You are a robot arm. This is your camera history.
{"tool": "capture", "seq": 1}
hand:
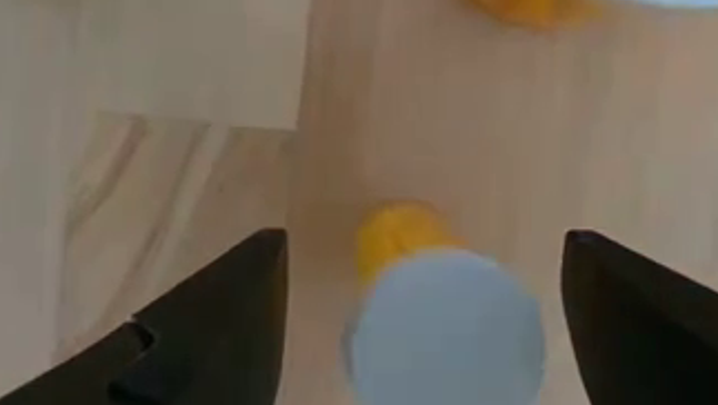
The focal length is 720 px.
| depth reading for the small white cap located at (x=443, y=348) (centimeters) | 9.6 |
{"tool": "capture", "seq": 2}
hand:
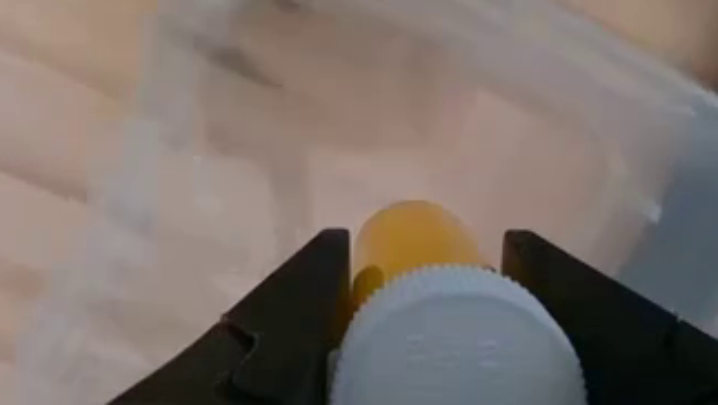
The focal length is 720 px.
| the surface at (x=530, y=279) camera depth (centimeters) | 9.2 |
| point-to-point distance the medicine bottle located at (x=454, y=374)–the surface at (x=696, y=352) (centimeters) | 2.3 |
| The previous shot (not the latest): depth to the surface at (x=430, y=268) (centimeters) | 9.5 |
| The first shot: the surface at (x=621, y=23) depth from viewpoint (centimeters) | 15.0 |
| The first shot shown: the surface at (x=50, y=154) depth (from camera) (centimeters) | 15.0 |
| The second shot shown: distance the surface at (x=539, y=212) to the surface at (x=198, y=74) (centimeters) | 10.4 |
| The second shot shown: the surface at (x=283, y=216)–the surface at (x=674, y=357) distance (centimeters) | 14.2 |
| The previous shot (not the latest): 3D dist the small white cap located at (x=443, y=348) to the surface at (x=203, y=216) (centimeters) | 7.4 |
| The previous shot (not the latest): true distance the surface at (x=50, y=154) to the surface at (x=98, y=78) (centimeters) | 1.9 |
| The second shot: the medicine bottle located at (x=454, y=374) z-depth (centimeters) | 7.2 |
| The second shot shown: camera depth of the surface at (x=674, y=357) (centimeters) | 6.8 |
